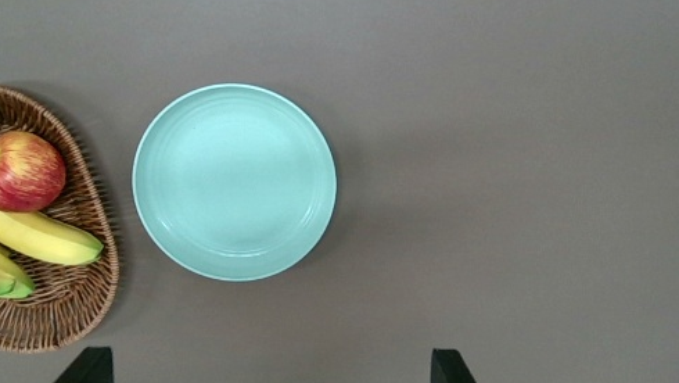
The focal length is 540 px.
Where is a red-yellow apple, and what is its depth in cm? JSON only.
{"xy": [18, 172], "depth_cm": 46.5}
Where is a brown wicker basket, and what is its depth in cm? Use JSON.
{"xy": [71, 300], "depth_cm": 56.1}
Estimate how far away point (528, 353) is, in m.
0.587
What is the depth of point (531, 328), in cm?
58.1
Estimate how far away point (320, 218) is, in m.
0.533
